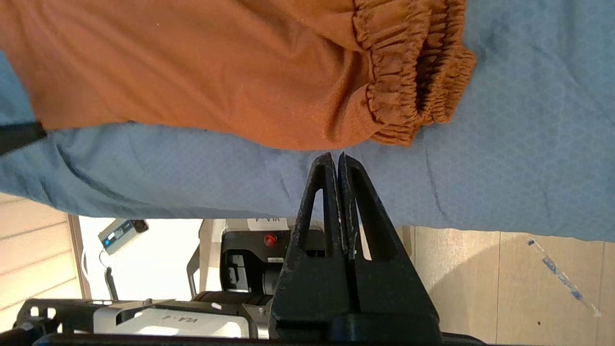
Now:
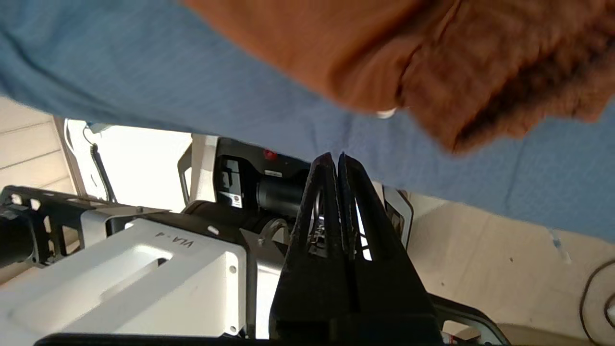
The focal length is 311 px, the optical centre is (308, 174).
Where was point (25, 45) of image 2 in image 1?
[72, 159]
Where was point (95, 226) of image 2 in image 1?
[106, 321]
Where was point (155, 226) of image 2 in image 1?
[163, 312]
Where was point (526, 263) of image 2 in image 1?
[556, 324]
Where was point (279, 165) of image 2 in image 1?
[280, 250]
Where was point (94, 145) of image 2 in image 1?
[108, 268]
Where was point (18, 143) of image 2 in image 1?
[36, 275]
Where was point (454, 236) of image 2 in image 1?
[470, 305]
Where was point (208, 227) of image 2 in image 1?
[212, 303]
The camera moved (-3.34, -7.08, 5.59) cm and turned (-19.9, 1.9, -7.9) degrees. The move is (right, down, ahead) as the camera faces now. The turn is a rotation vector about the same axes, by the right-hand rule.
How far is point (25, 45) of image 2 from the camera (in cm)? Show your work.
Same point in image 1: (72, 159)
Lens distortion: small
Corrected for the turn = (72, 159) rotated by (19.9, -1.9, 7.9) degrees = (42, 3)
Parallax in y = 3 - 45 = -42 px
Pixels from centre = 3 - 174 = -171 px
Depth = (focal length * move down - pixels from centre * move ahead) / parallax = (311 * (-7.08) - (-171) * 5.59) / (-42) = (-2201.88 - (-955.89)) / (-42) = -1245.99 / (-42) = 29.7 cm
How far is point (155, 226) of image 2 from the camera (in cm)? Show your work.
Same point in image 1: (163, 312)
Lens distortion: small
Corrected for the turn = (163, 312) rotated by (19.9, -1.9, 7.9) degrees = (152, 177)
Parallax in y = 177 - 226 = -49 px
Pixels from centre = 177 - 174 = 3 px
Depth = (focal length * move down - pixels from centre * move ahead) / parallax = (311 * (-7.08) - 3 * 5.59) / (-49) = (-2201.88 - 16.77) / (-49) = -2218.65 / (-49) = 45.3 cm
